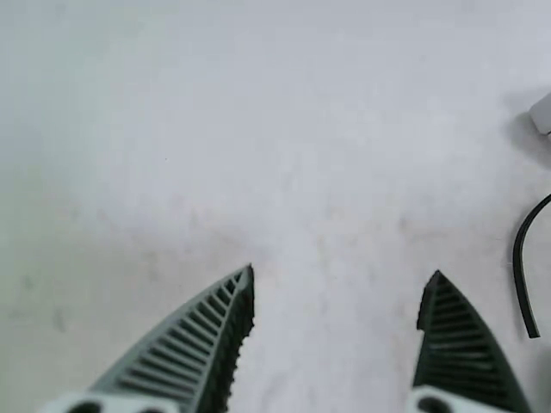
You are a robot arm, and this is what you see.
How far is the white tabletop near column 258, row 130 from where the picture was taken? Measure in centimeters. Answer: 24
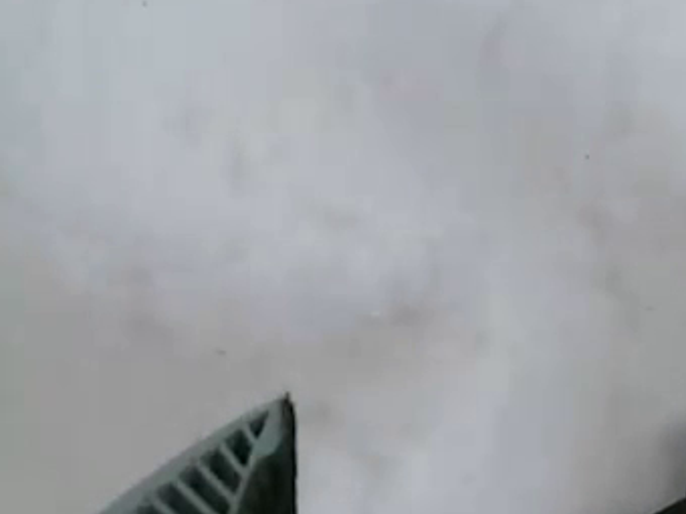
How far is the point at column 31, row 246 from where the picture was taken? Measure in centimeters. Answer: 18
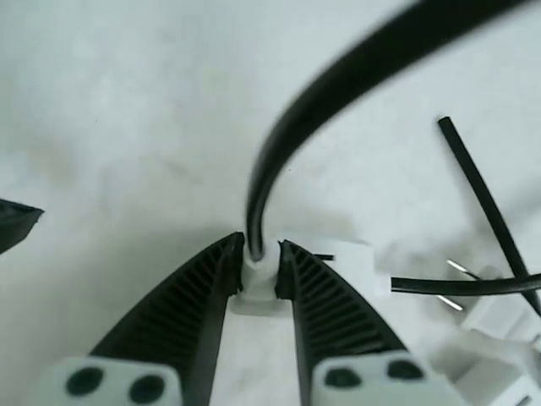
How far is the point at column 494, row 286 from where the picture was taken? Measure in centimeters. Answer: 13
